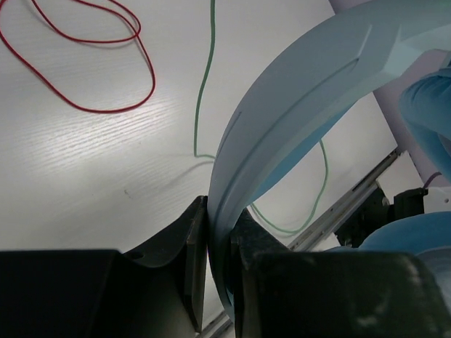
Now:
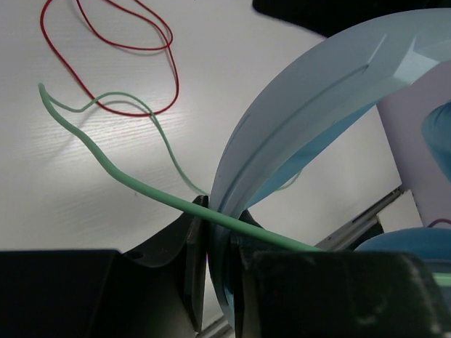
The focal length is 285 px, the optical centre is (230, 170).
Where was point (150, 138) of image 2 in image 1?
[132, 133]
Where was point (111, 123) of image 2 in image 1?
[89, 123]
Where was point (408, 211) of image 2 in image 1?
[407, 172]
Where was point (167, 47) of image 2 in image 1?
[136, 37]
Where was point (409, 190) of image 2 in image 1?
[406, 151]
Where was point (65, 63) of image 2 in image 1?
[30, 67]
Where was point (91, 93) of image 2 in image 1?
[63, 94]
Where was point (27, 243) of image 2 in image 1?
hidden
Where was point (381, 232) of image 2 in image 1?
[382, 197]
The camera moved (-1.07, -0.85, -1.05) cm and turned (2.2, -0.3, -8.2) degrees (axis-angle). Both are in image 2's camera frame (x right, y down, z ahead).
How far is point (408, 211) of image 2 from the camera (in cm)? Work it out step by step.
Same point in image 1: (407, 172)
Lens distortion: small
Without the rotation = (407, 172) rotated by (-2.2, 0.3, 8.2) degrees = (407, 208)
Shift in y = 208 - 211 = -3 px, too small to triangulate
Estimated depth ~ 72.6 cm
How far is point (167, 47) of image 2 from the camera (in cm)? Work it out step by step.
Same point in image 1: (136, 37)
Lens distortion: small
Without the rotation = (136, 37) rotated by (-2.2, 0.3, 8.2) degrees = (158, 39)
Shift in x = 158 - 167 = -9 px, too small to triangulate
Estimated depth ~ 41.9 cm
